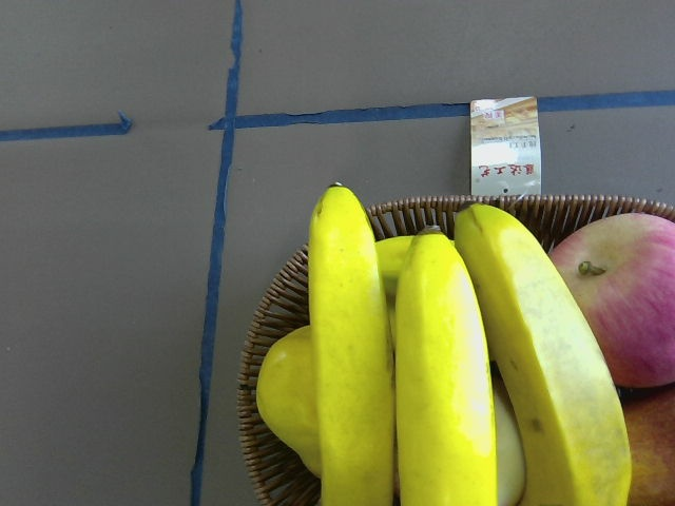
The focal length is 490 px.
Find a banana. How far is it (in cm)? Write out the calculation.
Location: (542, 343)
Edges: (499, 367), (596, 342)
Span in the image = √((596 − 499)² + (367 − 342)²) = 100 px
True span ≈ 4.3 cm
Distance = focal length × true span / span in the image = 490 × 4.3 / 100 = 21.1 cm
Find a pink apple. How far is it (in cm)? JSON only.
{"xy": [615, 264], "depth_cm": 22.7}
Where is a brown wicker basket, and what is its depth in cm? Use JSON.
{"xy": [282, 482], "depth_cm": 29.4}
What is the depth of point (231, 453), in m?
0.337
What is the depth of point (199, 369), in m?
0.352
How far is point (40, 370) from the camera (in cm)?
38.4
